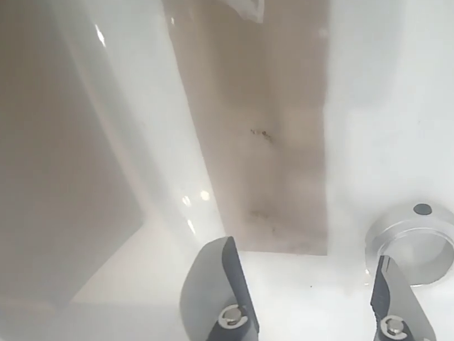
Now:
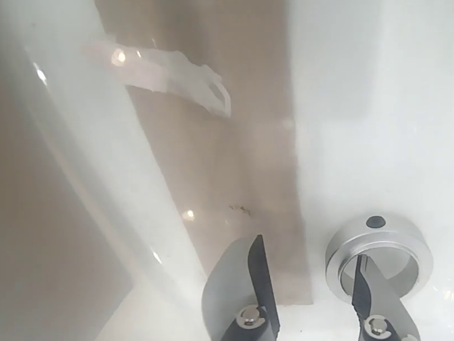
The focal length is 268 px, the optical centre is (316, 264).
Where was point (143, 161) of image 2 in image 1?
[167, 74]
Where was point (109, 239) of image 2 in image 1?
[124, 165]
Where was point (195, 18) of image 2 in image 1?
out of view
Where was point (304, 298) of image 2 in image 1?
[317, 249]
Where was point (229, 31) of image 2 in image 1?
out of view
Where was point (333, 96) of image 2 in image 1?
[374, 5]
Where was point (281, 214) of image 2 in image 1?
[304, 144]
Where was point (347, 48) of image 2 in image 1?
out of view
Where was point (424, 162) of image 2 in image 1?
out of view
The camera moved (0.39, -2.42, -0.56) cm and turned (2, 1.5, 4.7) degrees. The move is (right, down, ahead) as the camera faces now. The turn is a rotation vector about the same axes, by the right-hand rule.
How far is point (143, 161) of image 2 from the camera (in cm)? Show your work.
In image 1: (167, 74)
Lens distortion: too large to triangulate
Depth ≈ 10.9 cm
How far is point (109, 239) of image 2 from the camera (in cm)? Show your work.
In image 1: (124, 165)
Lens distortion: too large to triangulate
Depth ≈ 13.4 cm
